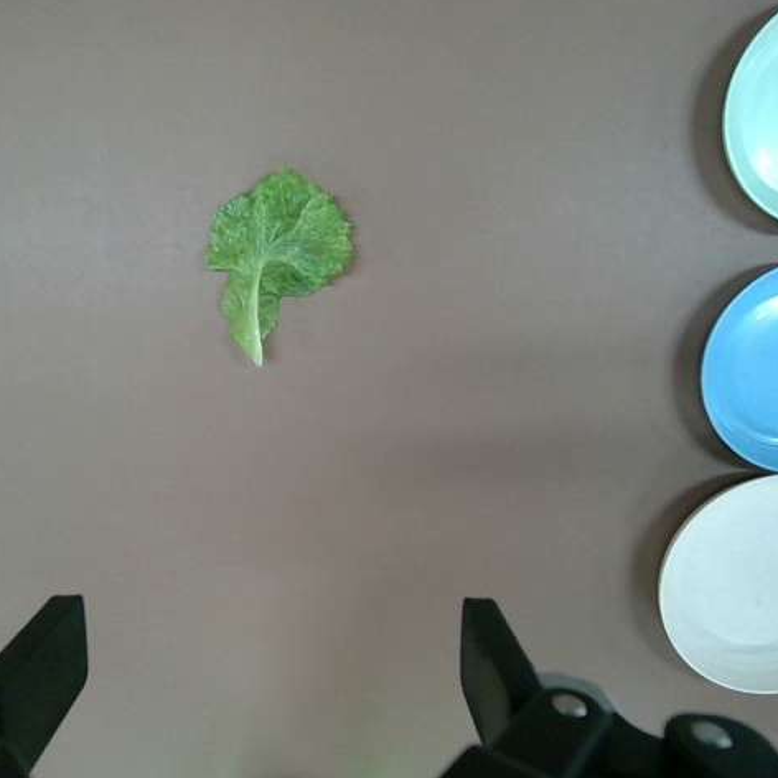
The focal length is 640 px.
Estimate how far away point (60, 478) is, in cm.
63.1
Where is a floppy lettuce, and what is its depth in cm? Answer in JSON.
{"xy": [281, 238], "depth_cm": 57.1}
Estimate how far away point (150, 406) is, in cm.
61.6
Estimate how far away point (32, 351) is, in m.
0.609
